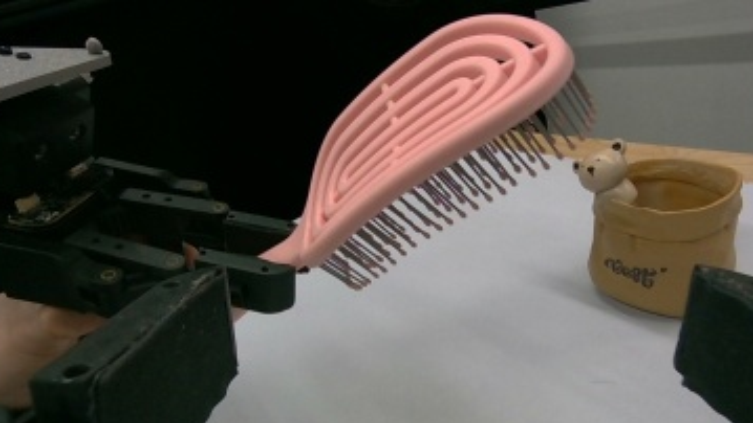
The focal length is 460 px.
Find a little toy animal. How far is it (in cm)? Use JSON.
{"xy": [603, 168], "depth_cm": 26.2}
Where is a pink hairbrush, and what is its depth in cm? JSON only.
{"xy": [405, 183], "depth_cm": 15.1}
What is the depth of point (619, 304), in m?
0.30
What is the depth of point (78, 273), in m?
0.17
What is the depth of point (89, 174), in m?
0.20
